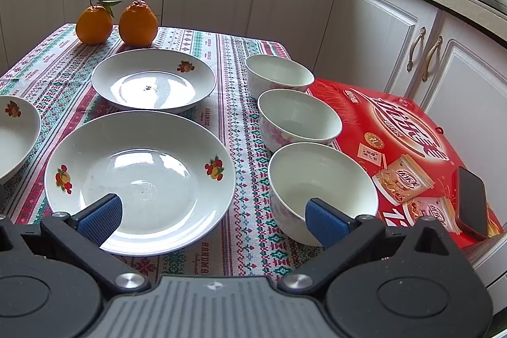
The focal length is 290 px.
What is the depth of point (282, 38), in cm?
125.1
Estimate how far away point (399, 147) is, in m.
0.422
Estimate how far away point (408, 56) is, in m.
0.690
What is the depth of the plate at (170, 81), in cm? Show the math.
Physical size ≈ 18.1 cm
Edge pixels: (91, 75), (215, 84)
Size in pixels = √((215 - 91)² + (84 - 75)²) = 124 px
Distance = focal length × physical size / size in pixels = 290 × 18.1 / 124 = 42.3 cm
